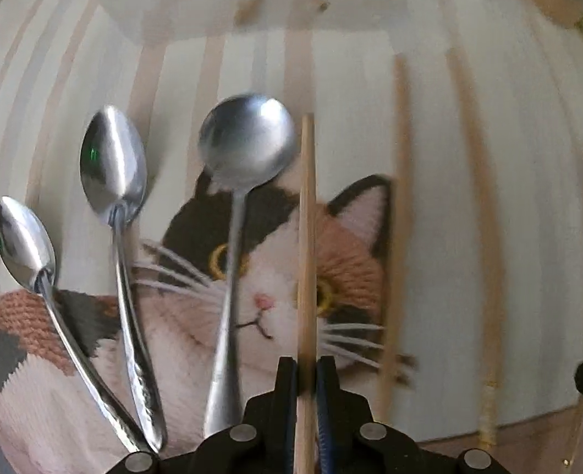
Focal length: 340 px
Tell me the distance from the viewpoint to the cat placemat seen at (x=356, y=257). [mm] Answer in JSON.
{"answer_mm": 146}
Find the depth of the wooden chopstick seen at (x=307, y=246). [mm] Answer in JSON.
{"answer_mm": 129}
